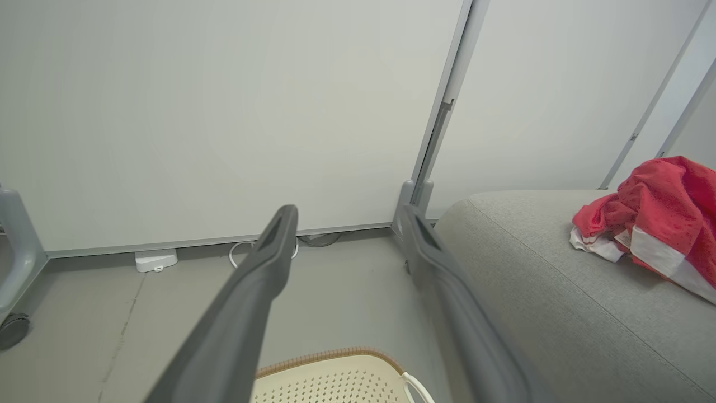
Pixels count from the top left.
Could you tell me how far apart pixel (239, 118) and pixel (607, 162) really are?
61.1 inches
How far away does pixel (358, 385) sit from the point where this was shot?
18.0 inches
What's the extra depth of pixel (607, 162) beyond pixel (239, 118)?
24.8 inches
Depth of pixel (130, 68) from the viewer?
18.9 inches
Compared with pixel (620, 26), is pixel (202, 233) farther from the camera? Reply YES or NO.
NO
